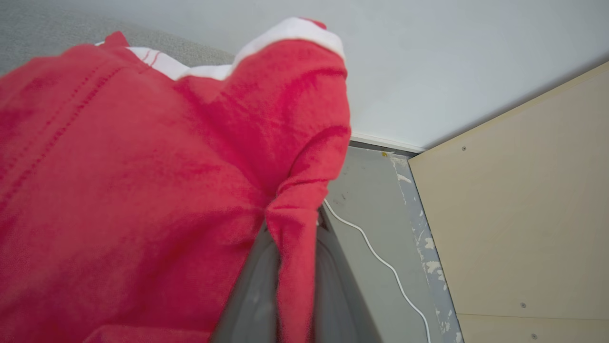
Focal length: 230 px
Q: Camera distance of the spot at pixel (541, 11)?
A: 32.5 centimeters
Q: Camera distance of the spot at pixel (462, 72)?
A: 43.9 centimeters
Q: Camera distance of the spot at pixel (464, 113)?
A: 55.0 centimeters
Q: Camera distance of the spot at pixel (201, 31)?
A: 34.5 centimeters
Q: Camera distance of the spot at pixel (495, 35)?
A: 36.8 centimeters
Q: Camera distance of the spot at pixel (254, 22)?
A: 34.3 centimeters
